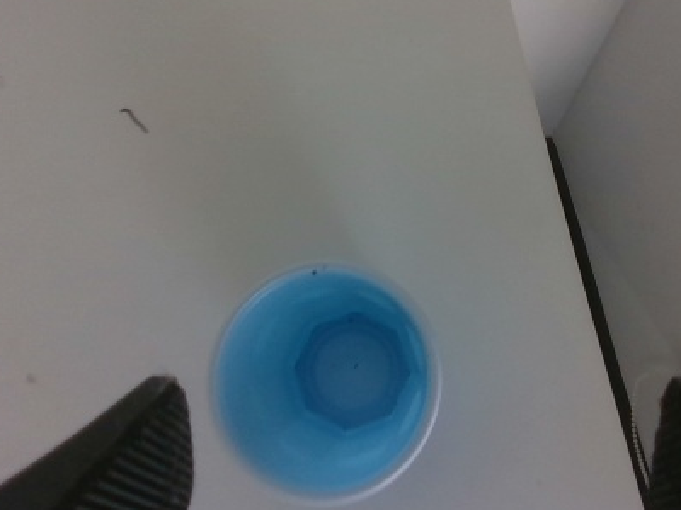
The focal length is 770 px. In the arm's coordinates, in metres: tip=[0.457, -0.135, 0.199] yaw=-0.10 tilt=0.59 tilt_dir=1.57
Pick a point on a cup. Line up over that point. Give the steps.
Cup: pixel (327, 383)
Going straight down, the gripper lands at: (433, 425)
Error right in the picture ≈ -0.042 m
Error up in the picture ≈ 0.017 m
Picture right, in the arm's axes = (cos(yaw), sin(yaw)) = (cos(-0.10), sin(-0.10)) = (0.995, -0.100)
Picture up, in the arm's axes = (-sin(yaw), cos(yaw)) = (0.100, 0.995)
Move = error right × picture right + error up × picture up = -0.042 × (0.995, -0.100) + 0.017 × (0.100, 0.995) = (-0.040, 0.021) m
Goal = tip + move = (0.457, -0.135) + (-0.040, 0.021) = (0.417, -0.114) m
Distance to move = √((-0.040)² + 0.021²) = 0.045 m
Lined up to begin with (within 0.02 m)? 0.045 ≥ 0.02, so no
